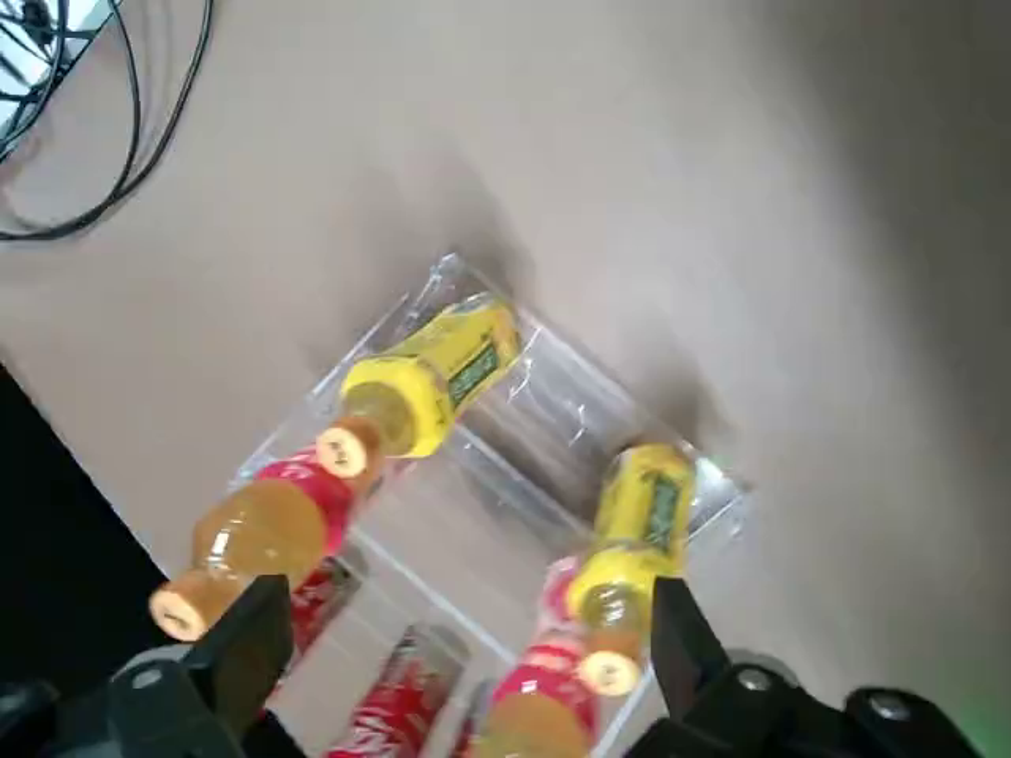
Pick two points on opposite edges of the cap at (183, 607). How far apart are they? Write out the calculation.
Real size ≈ 3.4 cm
Endpoints: (163, 628), (215, 576)
Size in pixels = √((215 − 163)² + (628 − 576)²) = 74 px
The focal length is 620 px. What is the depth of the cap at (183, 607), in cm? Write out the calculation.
Distance = focal length × real size ÷ size in pixels = 620 × 3.4 ÷ 74 = 28.5 cm
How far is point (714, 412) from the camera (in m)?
0.474
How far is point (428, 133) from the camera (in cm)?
46.4
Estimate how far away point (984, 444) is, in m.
0.420
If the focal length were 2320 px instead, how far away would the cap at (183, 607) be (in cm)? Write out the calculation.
Distance = focal length × real size ÷ size in pixels = 2320 × 3.4 ÷ 74 = 106.6 cm
